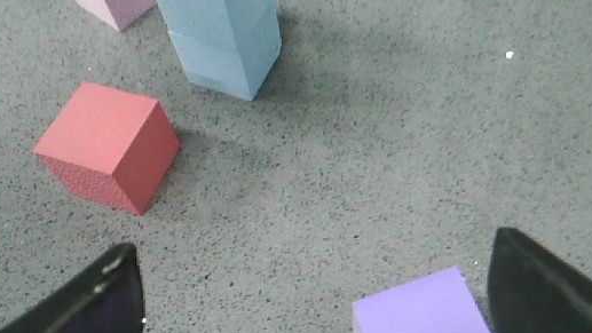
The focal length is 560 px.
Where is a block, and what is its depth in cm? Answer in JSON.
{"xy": [111, 145], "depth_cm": 36.8}
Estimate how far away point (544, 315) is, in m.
0.09
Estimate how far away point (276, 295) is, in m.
0.37
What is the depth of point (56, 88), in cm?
47.8
